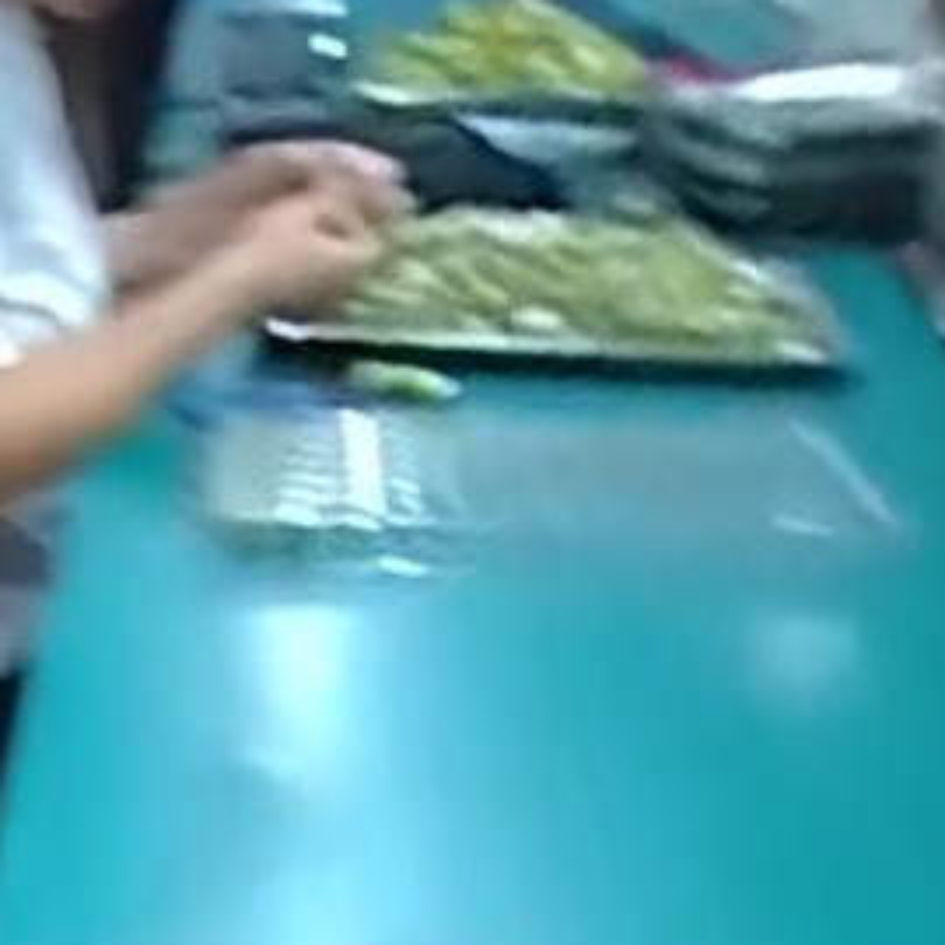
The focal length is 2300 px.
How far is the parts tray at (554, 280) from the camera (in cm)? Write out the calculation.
Edge pixels: (265, 323), (842, 360)
Physical size ≈ 34.4 cm
Size in pixels = sqrt((842 - 265)^2 + (360 - 323)^2) = 578 px
Depth = focal length * physical size / size in pixels = 2300 * 34.4 / 578 = 136.9 cm
